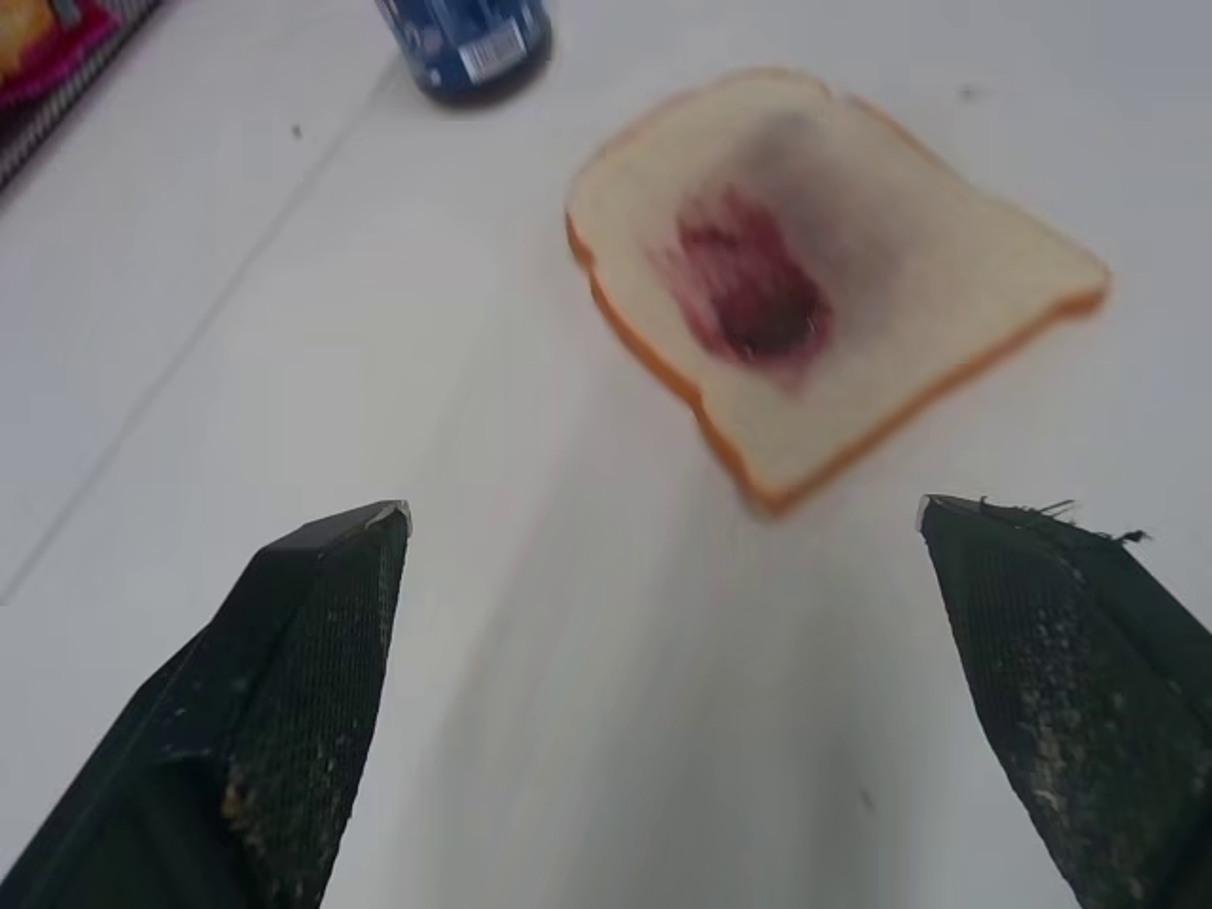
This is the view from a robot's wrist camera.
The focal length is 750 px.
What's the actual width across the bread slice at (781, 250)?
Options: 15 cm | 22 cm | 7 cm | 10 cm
10 cm
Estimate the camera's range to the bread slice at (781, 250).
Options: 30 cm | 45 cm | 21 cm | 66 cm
21 cm
